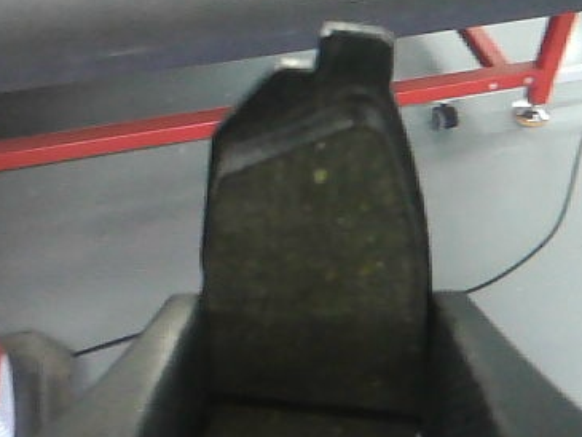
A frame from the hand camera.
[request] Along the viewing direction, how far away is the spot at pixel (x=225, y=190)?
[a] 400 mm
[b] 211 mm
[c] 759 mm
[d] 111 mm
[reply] [d] 111 mm
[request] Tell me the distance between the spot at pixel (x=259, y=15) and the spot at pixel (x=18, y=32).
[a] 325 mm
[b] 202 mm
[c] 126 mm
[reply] [b] 202 mm
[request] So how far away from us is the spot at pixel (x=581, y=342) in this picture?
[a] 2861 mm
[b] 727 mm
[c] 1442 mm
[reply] [c] 1442 mm
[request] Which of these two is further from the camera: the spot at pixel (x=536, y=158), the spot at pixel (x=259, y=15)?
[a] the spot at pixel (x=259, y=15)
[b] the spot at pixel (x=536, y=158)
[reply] [b] the spot at pixel (x=536, y=158)
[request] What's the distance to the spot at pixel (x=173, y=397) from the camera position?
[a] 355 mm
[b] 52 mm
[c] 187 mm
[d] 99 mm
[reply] [d] 99 mm
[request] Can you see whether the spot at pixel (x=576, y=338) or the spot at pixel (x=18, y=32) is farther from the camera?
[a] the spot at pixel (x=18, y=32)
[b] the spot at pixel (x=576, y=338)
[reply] [b] the spot at pixel (x=576, y=338)
